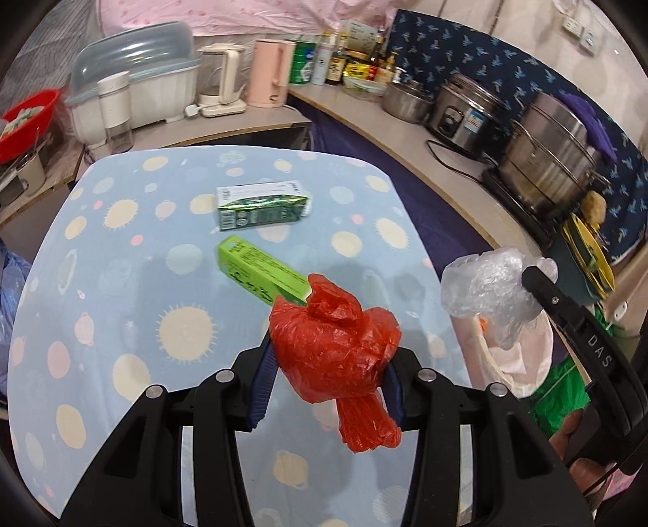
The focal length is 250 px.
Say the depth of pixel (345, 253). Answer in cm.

Approximately 34.9 centimeters.

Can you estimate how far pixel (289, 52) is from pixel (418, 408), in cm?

Somewhere around 82.5 centimeters.

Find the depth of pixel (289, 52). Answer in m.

Estimated at 0.535 meters.

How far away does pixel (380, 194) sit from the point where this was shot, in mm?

Roughly 461 millimeters from the viewpoint.

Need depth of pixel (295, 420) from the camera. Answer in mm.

207 millimeters, roughly.

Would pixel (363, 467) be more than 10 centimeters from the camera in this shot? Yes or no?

yes

